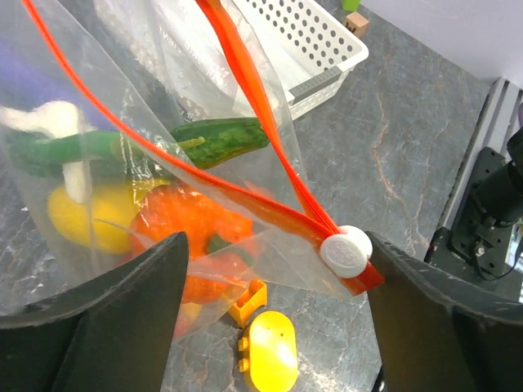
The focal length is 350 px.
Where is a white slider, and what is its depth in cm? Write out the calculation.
Pixel: (346, 247)
Endpoints: (330, 269), (365, 234)
Size in pixels = sqrt((365 - 330)**2 + (269 - 234)**2) = 49 px
Real size ~ 1.6 cm
Distance = focal length * real size / size in pixels = 350 * 1.6 / 49 = 11.4 cm
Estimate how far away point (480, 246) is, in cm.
41.5
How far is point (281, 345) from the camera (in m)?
0.286
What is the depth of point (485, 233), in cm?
42.5
